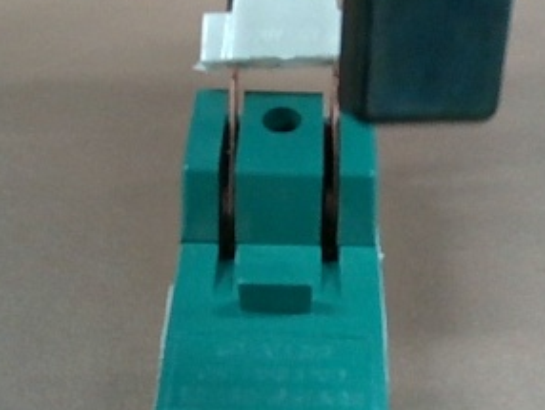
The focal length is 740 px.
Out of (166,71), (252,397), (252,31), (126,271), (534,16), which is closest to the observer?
(252,397)

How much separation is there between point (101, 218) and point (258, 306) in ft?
0.25

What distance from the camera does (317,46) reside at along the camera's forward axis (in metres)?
0.17

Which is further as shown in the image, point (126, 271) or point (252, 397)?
point (126, 271)

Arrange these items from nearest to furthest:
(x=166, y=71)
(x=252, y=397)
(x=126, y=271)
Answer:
(x=252, y=397) → (x=126, y=271) → (x=166, y=71)

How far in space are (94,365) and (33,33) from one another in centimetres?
14.5

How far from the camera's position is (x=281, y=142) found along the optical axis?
15.9 cm

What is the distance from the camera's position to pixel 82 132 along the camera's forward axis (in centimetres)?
23.3

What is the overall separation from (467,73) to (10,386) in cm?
12.6

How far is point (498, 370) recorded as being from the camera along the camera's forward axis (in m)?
0.17

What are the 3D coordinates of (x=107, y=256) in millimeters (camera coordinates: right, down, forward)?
(-44, 14, 198)

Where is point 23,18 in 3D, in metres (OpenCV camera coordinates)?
(-0.092, -0.069, 0.278)

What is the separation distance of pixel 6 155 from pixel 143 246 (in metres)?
0.06

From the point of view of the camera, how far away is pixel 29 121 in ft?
0.78

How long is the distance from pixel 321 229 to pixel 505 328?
2.26 inches

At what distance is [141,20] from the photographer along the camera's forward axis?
0.905 feet

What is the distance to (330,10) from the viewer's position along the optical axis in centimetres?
17.6

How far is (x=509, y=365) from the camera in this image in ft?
0.57

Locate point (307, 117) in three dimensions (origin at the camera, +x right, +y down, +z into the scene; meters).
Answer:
(0.008, -0.019, 0.164)

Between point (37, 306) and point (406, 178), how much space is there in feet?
0.35

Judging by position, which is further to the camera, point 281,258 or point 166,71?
point 166,71

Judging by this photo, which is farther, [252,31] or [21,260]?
[21,260]

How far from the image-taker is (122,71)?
254 millimetres
